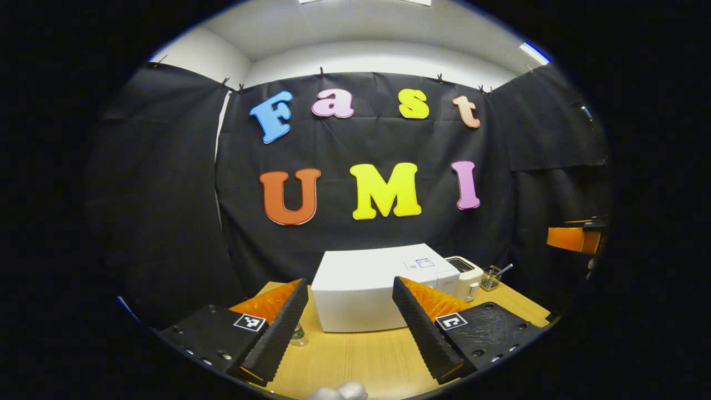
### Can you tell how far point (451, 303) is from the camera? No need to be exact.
approximately 9 centimeters

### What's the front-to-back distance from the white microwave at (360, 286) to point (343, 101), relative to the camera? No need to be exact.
approximately 44 centimeters

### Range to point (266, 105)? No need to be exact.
approximately 76 centimeters

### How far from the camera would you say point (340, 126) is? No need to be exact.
approximately 81 centimeters

